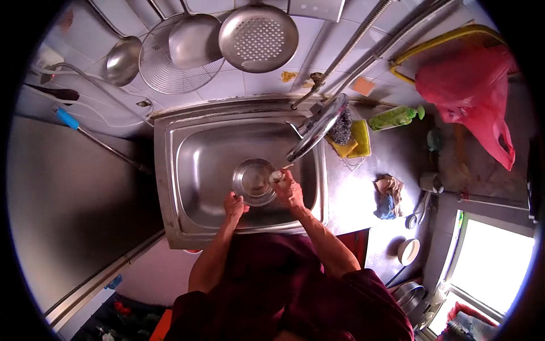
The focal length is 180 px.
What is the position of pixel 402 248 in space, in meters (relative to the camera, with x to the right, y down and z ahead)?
(0.651, 0.362, 0.655)

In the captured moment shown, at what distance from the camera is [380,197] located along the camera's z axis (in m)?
0.659

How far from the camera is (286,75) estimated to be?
42.8 centimetres

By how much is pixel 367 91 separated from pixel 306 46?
266mm

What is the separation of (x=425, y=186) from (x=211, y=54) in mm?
1030

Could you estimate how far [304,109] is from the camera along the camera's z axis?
2.003 ft

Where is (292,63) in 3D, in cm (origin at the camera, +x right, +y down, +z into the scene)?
(4.7, -29.2, 37.8)

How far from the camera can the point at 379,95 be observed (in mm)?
564

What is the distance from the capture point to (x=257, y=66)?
233 millimetres

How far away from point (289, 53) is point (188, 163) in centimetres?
59.9

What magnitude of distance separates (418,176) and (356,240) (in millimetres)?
486

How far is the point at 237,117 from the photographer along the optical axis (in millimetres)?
599

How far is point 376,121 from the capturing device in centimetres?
60.3

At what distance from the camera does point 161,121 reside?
0.556m

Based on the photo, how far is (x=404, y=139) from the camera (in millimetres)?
669

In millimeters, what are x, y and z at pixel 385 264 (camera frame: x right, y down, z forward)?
(582, 461, 696)
